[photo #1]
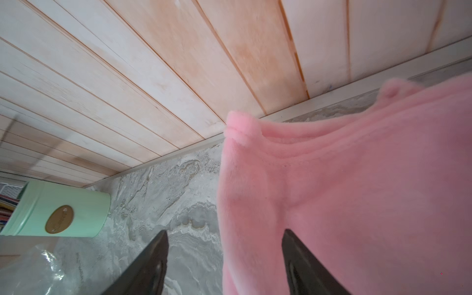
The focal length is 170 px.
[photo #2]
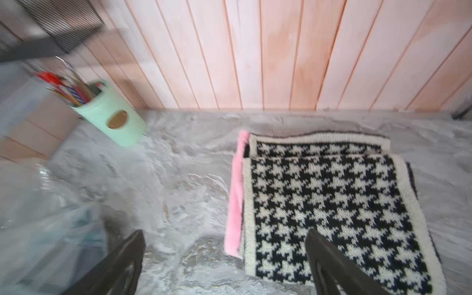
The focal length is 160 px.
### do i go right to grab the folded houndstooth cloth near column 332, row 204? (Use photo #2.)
yes

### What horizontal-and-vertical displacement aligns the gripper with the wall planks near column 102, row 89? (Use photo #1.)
left by 18.6 cm, up by 4.8 cm

